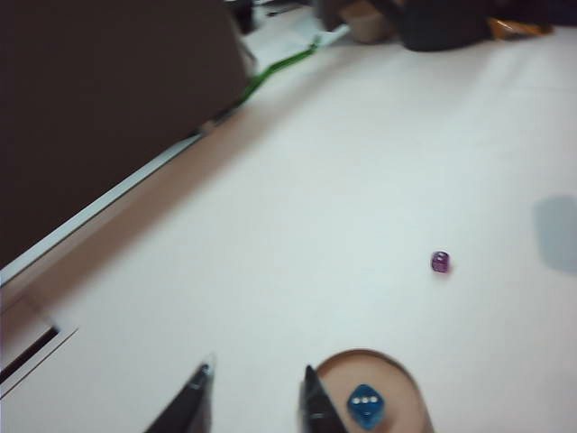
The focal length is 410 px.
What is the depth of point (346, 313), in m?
0.32
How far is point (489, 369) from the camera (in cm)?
25.7
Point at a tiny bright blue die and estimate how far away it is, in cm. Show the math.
Pixel: (365, 407)
Endpoints: (352, 417), (379, 394)
Apparent size = √((379 - 352)² + (417 - 394)²) = 35 px
True size ≈ 1.4 cm
Distance = focal length × true size / apparent size = 410 × 1.4 / 35 = 16.4 cm
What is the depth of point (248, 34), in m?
0.96
